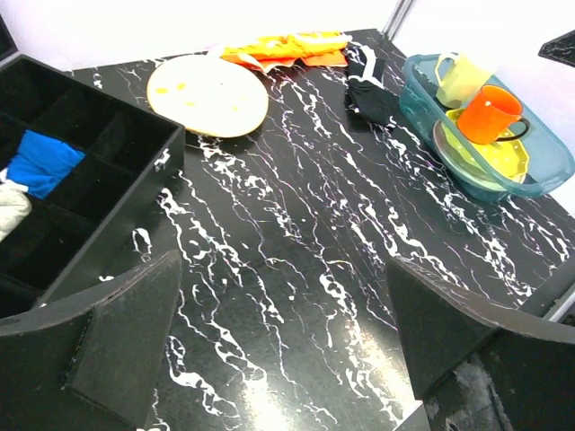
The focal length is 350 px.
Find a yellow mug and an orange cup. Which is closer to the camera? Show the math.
Yellow mug: pixel (464, 78), depth ≈ 73.2 cm
Orange cup: pixel (494, 109), depth ≈ 65.4 cm
Comparison: 65.4 < 73.2
Closer: orange cup
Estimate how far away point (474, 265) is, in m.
0.576
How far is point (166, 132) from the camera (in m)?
0.482
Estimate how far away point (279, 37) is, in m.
0.738
